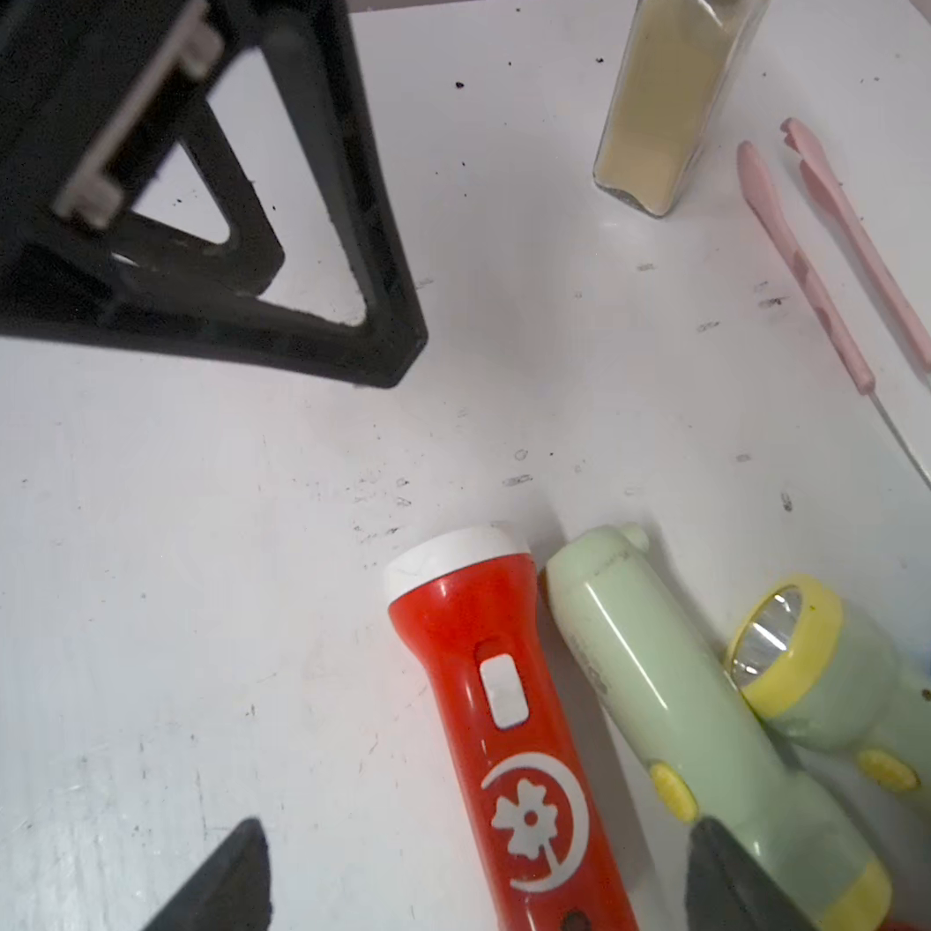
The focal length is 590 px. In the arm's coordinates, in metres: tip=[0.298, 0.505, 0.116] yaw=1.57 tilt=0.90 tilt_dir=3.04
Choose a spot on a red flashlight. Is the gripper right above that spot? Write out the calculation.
Red flashlight: at (509, 748)
Going straight down, the gripper lands at: (445, 830)
Error right in the picture ≈ 0.015 m
Error up in the picture ≈ 0.019 m
Picture right, in the arm's axes = (cos(yaw), sin(yaw)) = (cos(1.57), sin(1.57)) = (0.001, 1.000)
Picture up, in the arm's axes = (-sin(yaw), cos(yaw)) = (-1.000, 0.001)
Move = error right × picture right + error up × picture up = 0.015 × (0.001, 1.000) + 0.019 × (-1.000, 0.001) = (-0.019, 0.015) m
Goal = tip + move = (0.298, 0.505) + (-0.019, 0.015) = (0.279, 0.520) m
Distance to move = √((-0.019)² + 0.015²) = 0.024 m
Lined up (within 0.02 m)? 0.024 ≥ 0.02, so no
